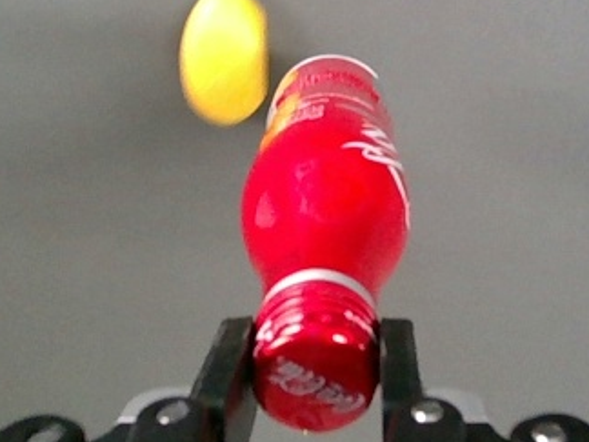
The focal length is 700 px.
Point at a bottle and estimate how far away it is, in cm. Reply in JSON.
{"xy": [322, 200], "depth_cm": 17.2}
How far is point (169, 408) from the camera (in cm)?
11.3
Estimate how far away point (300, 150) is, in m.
0.186
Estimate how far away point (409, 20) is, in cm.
45.0
